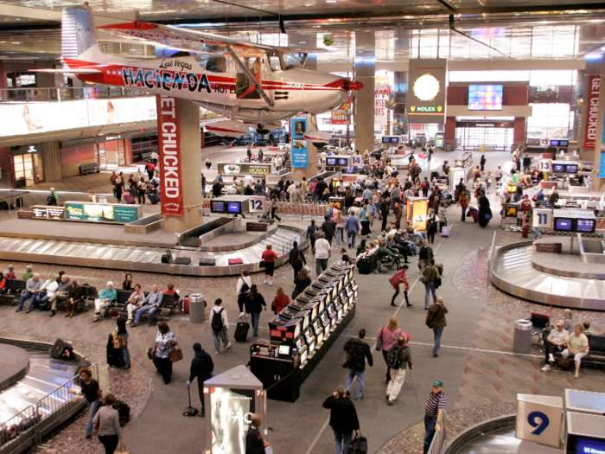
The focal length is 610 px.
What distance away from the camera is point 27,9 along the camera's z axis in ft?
66.3

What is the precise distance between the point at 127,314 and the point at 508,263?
10.8 m

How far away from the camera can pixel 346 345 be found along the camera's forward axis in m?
9.89

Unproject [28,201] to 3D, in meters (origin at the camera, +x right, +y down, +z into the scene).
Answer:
(-13.40, -1.27, 29.67)

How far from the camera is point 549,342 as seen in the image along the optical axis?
11.2 meters

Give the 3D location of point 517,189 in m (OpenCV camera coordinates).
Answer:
(9.24, -1.60, 26.06)

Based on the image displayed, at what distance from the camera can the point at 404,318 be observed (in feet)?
45.0

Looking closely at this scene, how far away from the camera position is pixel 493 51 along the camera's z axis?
40406mm

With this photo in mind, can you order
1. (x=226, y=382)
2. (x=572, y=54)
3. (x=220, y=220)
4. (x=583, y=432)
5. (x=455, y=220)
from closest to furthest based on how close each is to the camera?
(x=583, y=432) → (x=226, y=382) → (x=220, y=220) → (x=455, y=220) → (x=572, y=54)

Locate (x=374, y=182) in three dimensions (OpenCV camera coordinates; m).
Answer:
(3.69, -2.26, 31.00)

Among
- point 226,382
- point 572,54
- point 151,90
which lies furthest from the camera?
point 572,54

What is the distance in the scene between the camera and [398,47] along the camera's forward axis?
1362 inches

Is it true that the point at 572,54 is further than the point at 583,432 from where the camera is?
Yes

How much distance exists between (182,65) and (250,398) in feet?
38.0

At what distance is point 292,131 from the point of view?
35031 millimetres

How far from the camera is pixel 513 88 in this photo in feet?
176

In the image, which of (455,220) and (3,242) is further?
(455,220)

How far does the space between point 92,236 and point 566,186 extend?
2459 cm

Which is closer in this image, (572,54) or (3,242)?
(3,242)

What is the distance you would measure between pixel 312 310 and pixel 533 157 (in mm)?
43988

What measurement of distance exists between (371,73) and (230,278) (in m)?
24.6

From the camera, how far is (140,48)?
3453 cm

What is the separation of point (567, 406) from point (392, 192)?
19.9 m
